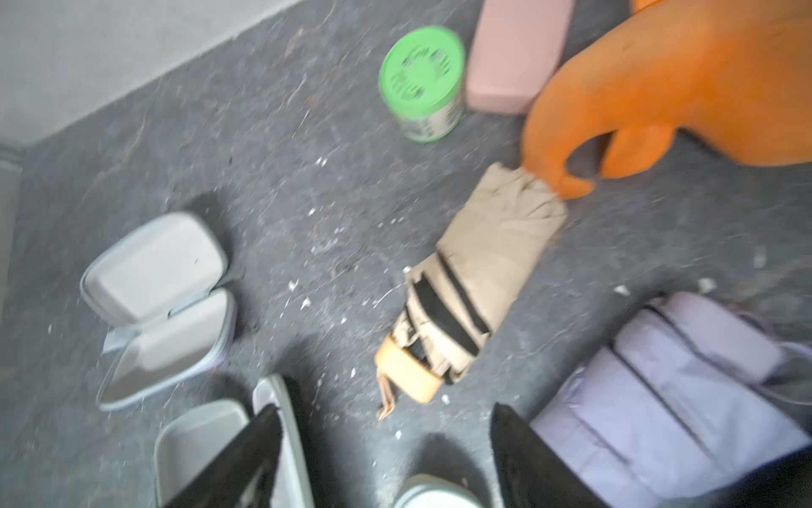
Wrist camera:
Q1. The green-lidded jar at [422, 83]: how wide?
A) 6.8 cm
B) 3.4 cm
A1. A

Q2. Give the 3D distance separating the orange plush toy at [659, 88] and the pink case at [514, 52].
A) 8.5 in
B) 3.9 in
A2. B

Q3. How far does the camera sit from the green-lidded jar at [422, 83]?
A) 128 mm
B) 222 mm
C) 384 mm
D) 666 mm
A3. B

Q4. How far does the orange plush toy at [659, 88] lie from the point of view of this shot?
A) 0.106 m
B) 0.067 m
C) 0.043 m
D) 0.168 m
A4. D

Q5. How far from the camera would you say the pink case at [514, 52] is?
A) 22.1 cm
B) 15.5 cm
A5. A

